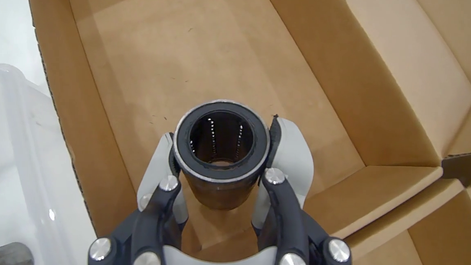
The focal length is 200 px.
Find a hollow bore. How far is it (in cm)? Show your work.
Position in the image: (219, 192)
Endpoints: (184, 173), (268, 131)
Span in pixels = sqrt((268 - 184)^2 + (173 - 131)^2) = 94 px
True span ≈ 5.0 cm
Depth = focal length * true span / span in pixels = 200 * 5.0 / 94 = 10.6 cm
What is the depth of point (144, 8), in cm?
20.5
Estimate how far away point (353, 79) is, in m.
0.152
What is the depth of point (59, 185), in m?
0.094
